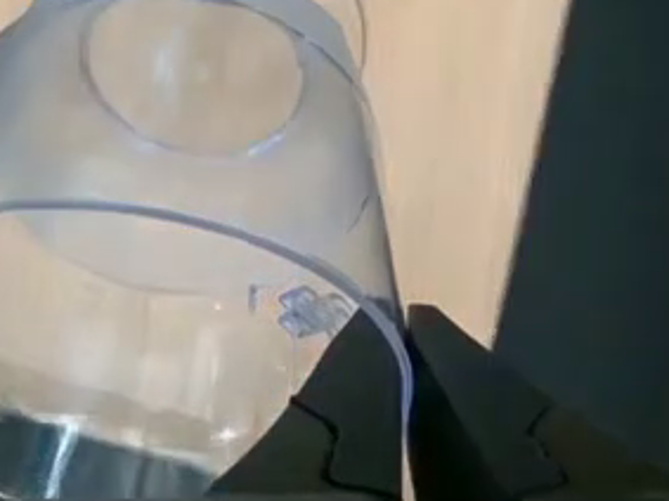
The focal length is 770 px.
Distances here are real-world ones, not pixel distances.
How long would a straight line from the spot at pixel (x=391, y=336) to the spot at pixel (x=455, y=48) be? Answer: Roughly 6.6 in.
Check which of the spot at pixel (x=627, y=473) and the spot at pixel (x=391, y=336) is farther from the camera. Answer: My answer is the spot at pixel (x=391, y=336).
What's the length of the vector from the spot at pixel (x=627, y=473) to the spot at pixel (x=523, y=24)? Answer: Close to 8.0 in.
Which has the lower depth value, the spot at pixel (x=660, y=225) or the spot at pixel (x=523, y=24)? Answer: I'd say the spot at pixel (x=523, y=24).
